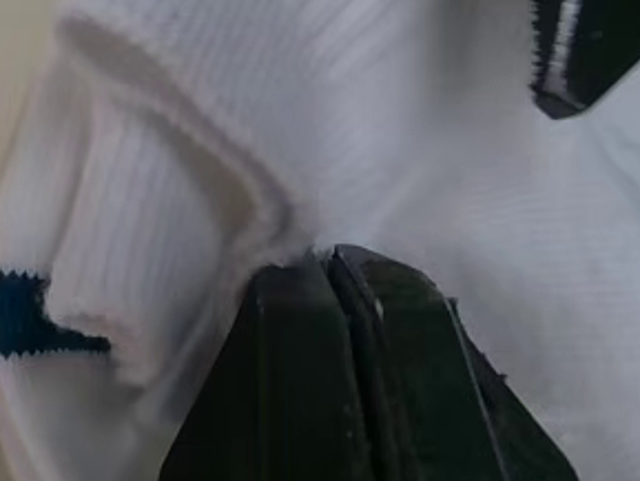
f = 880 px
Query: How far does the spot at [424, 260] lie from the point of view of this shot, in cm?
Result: 10.4 centimetres from the camera.
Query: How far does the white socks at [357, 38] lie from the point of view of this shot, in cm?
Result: 10.0 centimetres from the camera.
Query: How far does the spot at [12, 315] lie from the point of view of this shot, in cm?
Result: 8.7 centimetres from the camera.
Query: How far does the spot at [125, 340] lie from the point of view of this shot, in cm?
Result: 8.3 centimetres from the camera.
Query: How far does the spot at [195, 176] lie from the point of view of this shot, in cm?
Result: 8.6 centimetres from the camera.
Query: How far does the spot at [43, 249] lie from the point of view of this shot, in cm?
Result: 8.7 centimetres from the camera.
